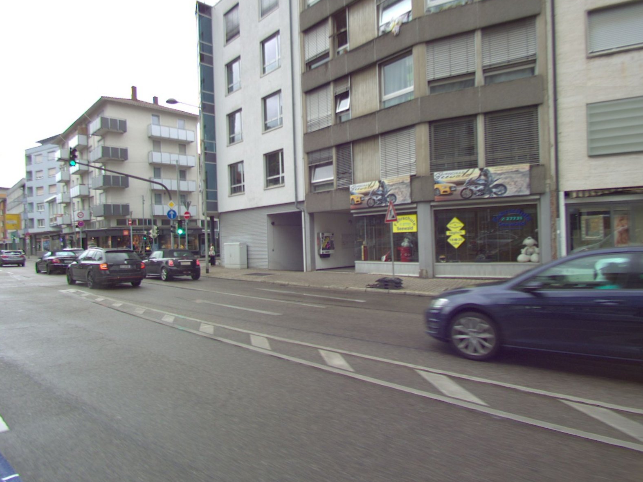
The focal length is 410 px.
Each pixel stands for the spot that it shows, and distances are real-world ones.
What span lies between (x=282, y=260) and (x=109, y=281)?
10.8 m

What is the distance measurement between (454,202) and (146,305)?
10.8 m

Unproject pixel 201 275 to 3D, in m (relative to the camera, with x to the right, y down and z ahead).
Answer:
(-5.36, 1.50, 18.00)

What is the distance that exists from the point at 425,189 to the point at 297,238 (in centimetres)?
1032

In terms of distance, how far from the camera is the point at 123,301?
1072 cm

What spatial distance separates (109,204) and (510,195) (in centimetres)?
3878

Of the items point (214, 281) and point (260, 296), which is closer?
point (260, 296)

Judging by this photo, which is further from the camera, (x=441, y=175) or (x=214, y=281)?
(x=214, y=281)

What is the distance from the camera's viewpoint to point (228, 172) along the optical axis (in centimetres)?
2475

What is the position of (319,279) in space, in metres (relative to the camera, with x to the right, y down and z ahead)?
(-0.09, 1.50, 16.55)

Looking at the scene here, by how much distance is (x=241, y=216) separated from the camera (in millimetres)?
24054

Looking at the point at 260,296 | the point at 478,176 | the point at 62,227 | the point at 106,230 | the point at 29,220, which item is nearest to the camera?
the point at 260,296

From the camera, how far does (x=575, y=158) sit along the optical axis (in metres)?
13.3

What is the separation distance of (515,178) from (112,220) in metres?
38.7

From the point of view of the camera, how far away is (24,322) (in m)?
7.79

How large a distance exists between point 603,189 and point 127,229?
131 ft

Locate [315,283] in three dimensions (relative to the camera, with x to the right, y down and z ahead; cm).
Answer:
(-26, 155, 1544)

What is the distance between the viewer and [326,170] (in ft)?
63.3

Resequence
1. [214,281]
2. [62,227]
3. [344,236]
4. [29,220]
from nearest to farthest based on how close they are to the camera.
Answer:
[214,281]
[344,236]
[62,227]
[29,220]

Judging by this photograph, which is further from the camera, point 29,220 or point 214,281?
point 29,220

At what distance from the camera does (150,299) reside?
11.3 m

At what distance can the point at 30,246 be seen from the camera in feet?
244

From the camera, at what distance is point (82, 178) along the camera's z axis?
47276mm
